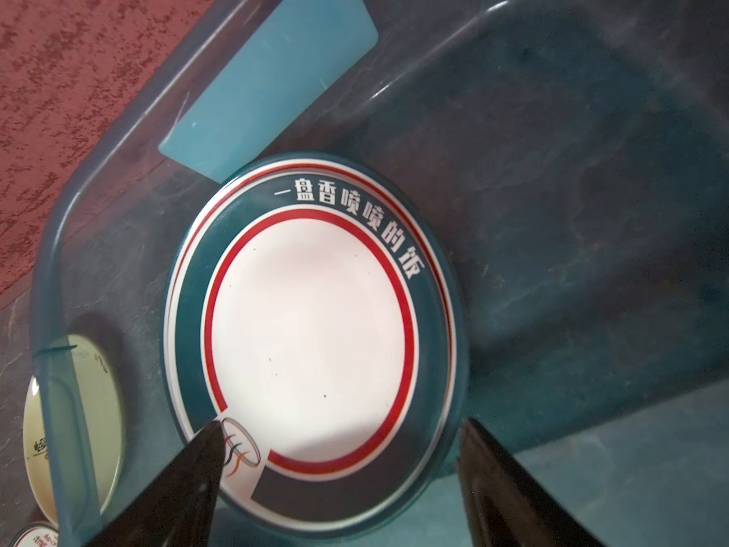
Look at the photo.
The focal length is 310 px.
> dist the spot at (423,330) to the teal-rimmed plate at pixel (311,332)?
A string stretched from the spot at (423,330) to the teal-rimmed plate at pixel (311,332) would measure 2.7 inches.
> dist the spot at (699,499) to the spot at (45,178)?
A string stretched from the spot at (699,499) to the spot at (45,178) would measure 18.0 inches.
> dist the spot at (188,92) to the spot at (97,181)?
A string stretched from the spot at (188,92) to the spot at (97,181) would measure 2.8 inches.
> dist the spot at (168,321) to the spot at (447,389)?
A string stretched from the spot at (168,321) to the spot at (447,389) would measure 7.1 inches.
